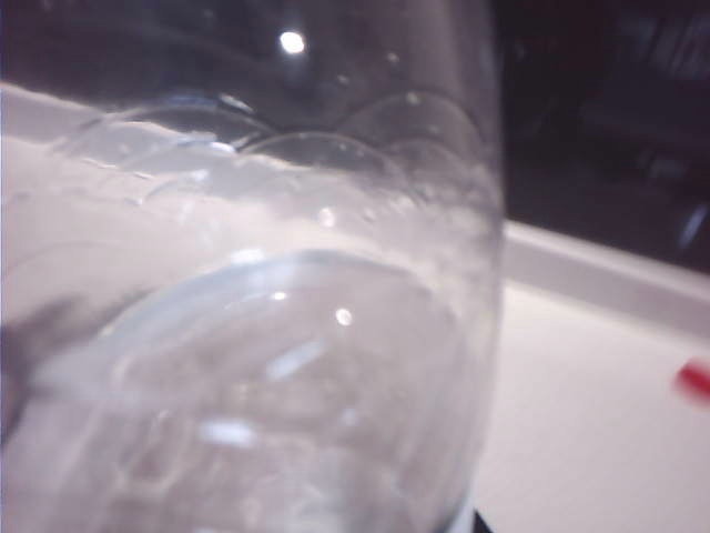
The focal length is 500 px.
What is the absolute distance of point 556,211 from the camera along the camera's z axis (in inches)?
19.37

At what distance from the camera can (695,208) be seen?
470 millimetres

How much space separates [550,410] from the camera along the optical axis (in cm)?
34.4

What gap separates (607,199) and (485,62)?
267 millimetres

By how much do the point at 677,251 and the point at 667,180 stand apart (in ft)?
0.230

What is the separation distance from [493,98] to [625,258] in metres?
0.280

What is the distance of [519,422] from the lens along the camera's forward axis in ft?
1.058

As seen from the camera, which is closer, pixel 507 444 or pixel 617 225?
pixel 507 444

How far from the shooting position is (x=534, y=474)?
0.930 feet

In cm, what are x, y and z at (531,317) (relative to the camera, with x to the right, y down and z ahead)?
(15.9, 4.9, 47.2)

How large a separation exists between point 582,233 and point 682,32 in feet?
0.612

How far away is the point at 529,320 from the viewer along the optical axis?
463 mm

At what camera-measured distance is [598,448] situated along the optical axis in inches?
12.61

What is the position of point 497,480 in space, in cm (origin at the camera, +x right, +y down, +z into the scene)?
(7.3, 11.6, 27.3)

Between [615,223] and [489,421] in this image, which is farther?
[615,223]

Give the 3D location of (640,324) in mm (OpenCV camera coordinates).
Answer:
(272, 58, 493)

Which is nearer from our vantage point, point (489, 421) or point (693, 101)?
point (489, 421)

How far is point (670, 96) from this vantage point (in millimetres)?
439

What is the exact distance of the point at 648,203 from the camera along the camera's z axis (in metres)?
0.475

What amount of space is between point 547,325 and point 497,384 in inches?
5.29

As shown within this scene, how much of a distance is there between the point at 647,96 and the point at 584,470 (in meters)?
0.327
